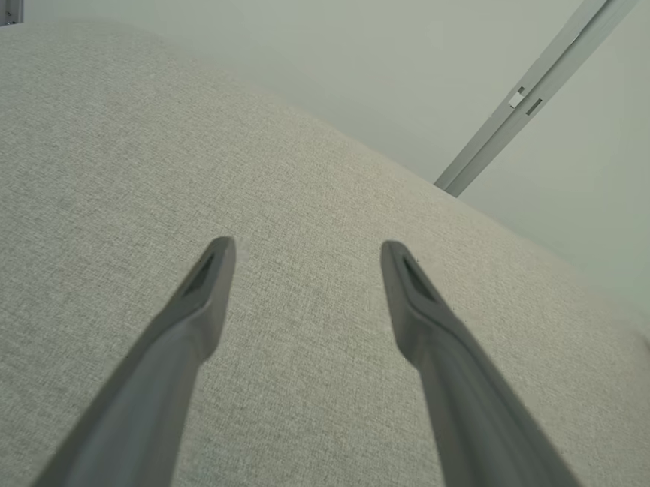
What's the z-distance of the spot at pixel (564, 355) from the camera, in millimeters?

324 millimeters

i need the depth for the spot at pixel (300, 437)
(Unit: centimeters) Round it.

18 centimeters

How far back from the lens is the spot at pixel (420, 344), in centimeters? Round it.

9 centimeters

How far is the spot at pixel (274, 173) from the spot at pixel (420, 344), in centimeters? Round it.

24 centimeters

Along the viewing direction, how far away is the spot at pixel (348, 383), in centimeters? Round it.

21 centimeters

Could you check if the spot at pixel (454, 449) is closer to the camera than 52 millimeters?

no

